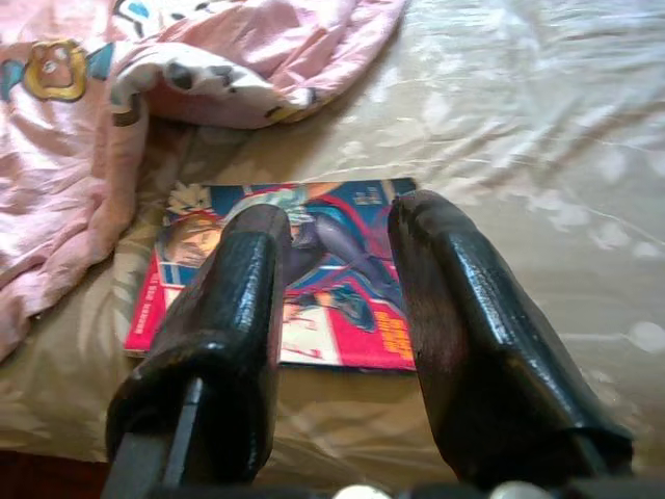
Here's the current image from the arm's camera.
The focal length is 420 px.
Is it point [550, 247] or point [395, 130] that's closer to the camera?
Point [550, 247]
Please report how much more distance separates the camera from point [91, 130] than from point [558, 278].
Around 96 millimeters
Please tell me the depth of point [609, 87] as seen from the camera.
Around 390 millimeters
How far is point [517, 245] from me, looking through this camera?
Around 321 millimeters
